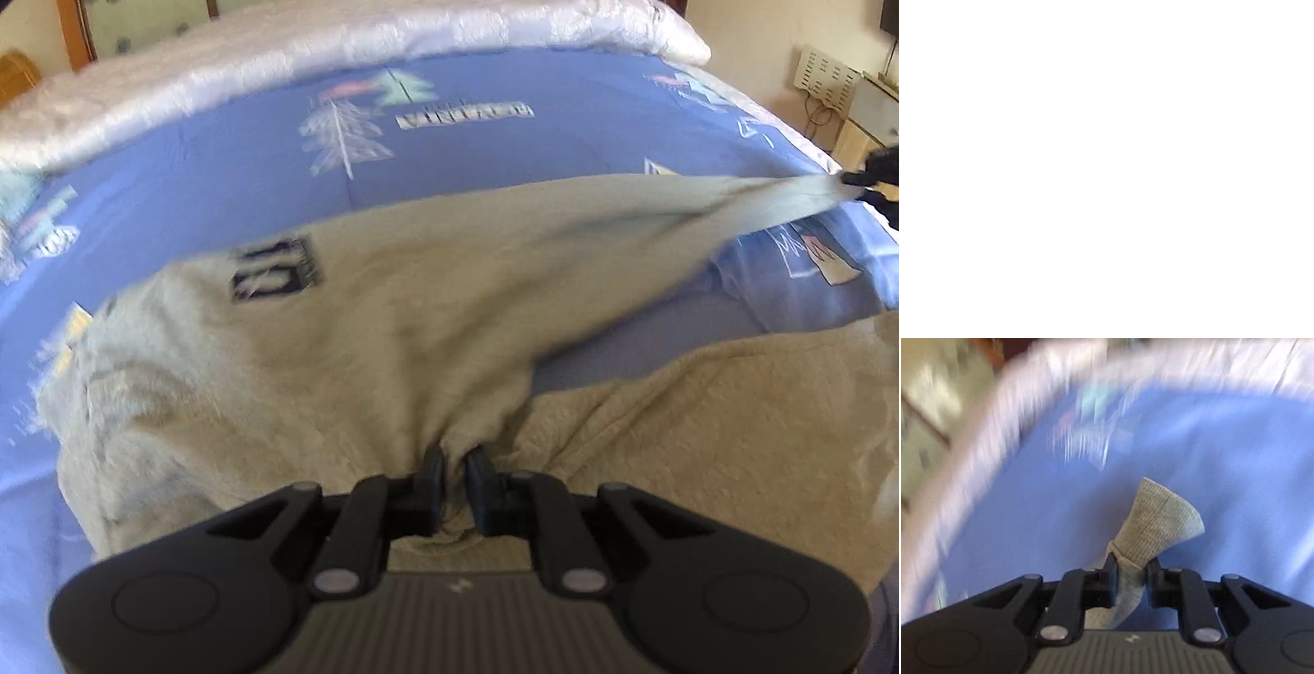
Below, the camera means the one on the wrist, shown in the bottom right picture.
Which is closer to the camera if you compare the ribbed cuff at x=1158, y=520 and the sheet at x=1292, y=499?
Comparing how far the ribbed cuff at x=1158, y=520 and the sheet at x=1292, y=499 are from the camera, the nearer is the ribbed cuff.
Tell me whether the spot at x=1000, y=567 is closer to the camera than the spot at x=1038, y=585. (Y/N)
N
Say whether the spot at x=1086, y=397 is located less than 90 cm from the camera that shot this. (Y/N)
Y
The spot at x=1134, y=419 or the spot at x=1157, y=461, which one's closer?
Of the two, the spot at x=1157, y=461 and the spot at x=1134, y=419, the one nearest the camera is the spot at x=1157, y=461.
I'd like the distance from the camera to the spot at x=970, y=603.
Seen from the camera, the spot at x=970, y=603 lies at a depth of 7.1 cm.
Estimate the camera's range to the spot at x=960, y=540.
The distance between the lens and the spot at x=960, y=540 is 61.3 cm.
